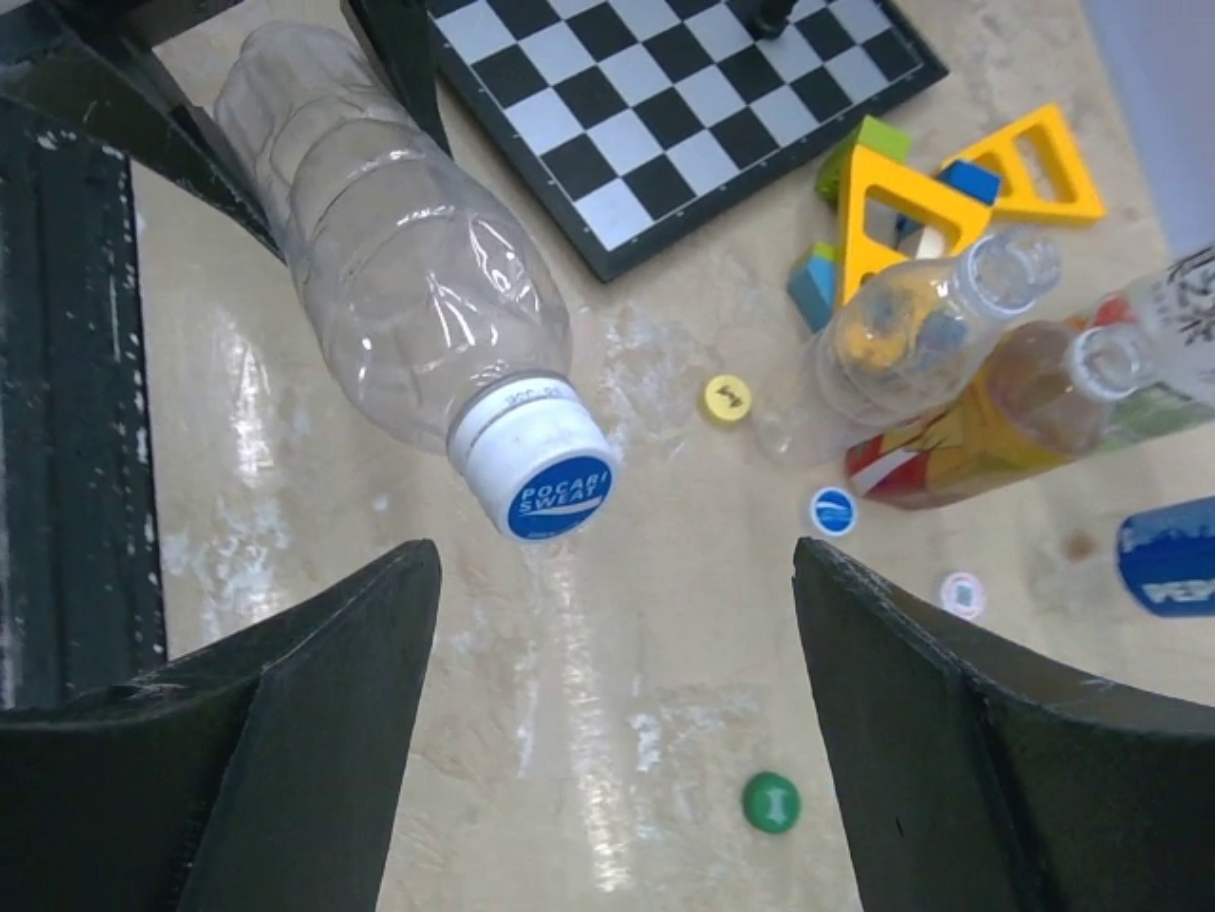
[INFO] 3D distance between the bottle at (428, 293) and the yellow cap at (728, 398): 11.7 in
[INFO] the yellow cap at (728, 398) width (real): 1.1 in
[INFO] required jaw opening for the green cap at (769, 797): 1.2 in
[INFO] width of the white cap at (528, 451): 1.1 in
